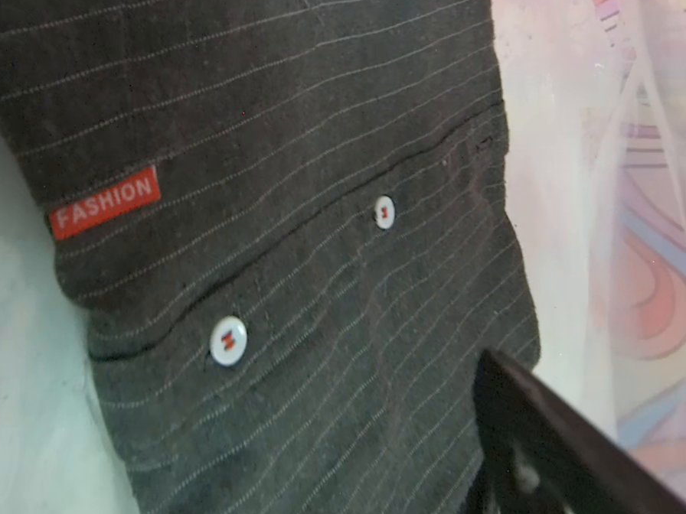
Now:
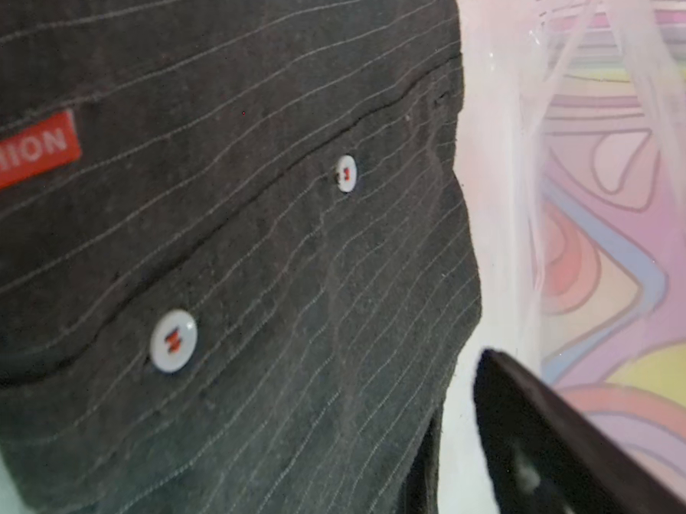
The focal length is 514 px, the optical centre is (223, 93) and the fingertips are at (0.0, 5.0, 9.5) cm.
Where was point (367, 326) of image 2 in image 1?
[414, 355]
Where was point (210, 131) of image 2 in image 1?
[256, 178]
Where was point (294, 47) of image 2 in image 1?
[328, 107]
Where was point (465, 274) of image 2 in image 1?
[520, 313]
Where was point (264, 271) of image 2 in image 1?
[304, 292]
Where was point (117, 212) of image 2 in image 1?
[185, 237]
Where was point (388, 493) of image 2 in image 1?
out of view
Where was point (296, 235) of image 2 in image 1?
[334, 263]
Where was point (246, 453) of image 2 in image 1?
[293, 445]
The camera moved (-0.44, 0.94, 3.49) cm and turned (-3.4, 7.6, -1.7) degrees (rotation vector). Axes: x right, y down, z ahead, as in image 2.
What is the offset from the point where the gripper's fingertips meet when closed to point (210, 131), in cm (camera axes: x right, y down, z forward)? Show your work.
In image 1: (256, 178)
Lens distortion: small, but non-square pixels can throw off triangulation
Depth ≈ 12.9 cm
Right of the camera = (x − centre x) × depth / focal length = (210 − 223) × 12.9 / 514 = -0.3 cm
Down from the camera = (y − centre y) × depth / focal length = (131 − 93) × 12.9 / 514 = 1.0 cm
Offset = (right, down, depth) − fingertips = (-0.3, 1.0, 12.9) − (0.0, 5.0, 9.5) = (-0.3, -4.0, 3.4) cm
Between the fingers? no
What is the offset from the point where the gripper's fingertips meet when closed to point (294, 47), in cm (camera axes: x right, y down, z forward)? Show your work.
In image 1: (328, 107)
Lens distortion: small, but non-square pixels can throw off triangulation
Depth ≈ 15.9 cm
Right of the camera = (x − centre x) × depth / focal length = (294 − 223) × 15.9 / 514 = 2.2 cm
Down from the camera = (y − centre y) × depth / focal length = (47 − 93) × 15.9 / 514 = -1.4 cm
Offset = (right, down, depth) − fingertips = (2.2, -1.4, 15.9) − (0.0, 5.0, 9.5) = (2.2, -6.4, 6.4) cm
Between the fingers? no
